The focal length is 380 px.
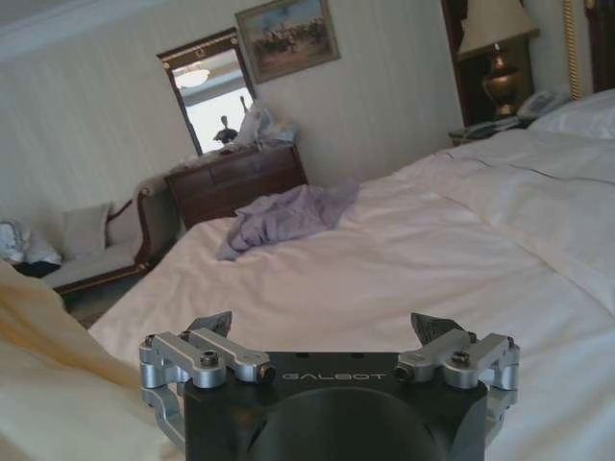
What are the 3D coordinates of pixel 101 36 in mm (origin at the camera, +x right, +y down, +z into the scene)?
(-1813, -1777, 3349)

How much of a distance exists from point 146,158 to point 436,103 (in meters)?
2.821

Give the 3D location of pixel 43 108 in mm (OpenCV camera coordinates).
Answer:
(-2456, -1189, 3528)

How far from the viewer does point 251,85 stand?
11.249 feet

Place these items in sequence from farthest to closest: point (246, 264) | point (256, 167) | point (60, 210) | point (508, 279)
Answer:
point (60, 210) → point (256, 167) → point (246, 264) → point (508, 279)

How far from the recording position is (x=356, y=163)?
12.059 ft

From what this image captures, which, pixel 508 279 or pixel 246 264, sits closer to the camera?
pixel 508 279

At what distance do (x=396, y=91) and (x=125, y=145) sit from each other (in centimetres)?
262.8

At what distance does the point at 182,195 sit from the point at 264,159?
31.07 inches

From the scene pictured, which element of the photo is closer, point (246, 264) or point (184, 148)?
point (246, 264)

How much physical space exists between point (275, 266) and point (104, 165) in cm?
336.2

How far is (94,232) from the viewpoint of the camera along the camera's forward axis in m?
3.614

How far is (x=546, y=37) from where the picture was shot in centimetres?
210.0

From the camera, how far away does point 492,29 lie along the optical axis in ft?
6.707

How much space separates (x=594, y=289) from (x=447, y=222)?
16.79 inches

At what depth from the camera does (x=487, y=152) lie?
132.4cm

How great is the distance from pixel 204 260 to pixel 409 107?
2900mm

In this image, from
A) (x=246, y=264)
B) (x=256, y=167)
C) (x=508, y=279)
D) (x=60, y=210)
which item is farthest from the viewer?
(x=60, y=210)

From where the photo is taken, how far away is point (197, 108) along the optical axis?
3.477m

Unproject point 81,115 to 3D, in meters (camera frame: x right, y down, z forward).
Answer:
(-2.110, -1.121, 3.547)

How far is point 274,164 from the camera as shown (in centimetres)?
319.3

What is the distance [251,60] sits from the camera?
3.397 meters

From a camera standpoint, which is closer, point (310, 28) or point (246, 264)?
point (246, 264)
